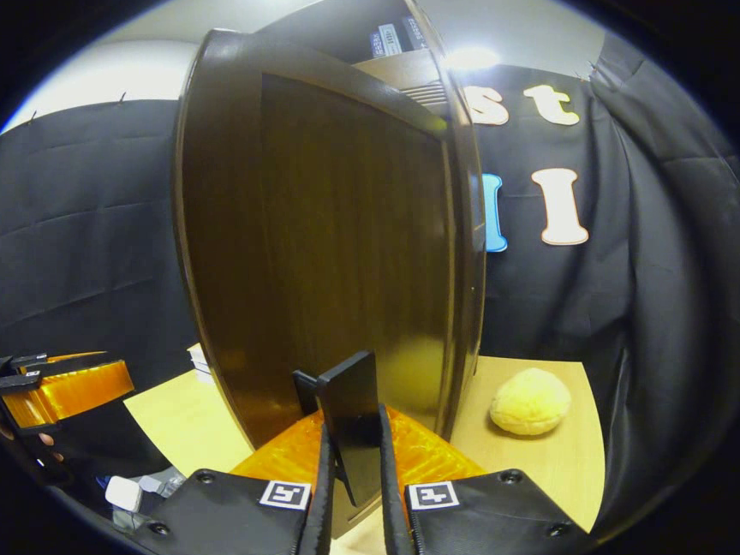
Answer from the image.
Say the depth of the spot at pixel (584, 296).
74.1 centimetres.

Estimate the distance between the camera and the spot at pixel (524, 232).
85.1 centimetres.

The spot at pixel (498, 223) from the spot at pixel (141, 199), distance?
155.7 centimetres.

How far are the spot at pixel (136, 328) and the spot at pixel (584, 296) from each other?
188.9 centimetres.

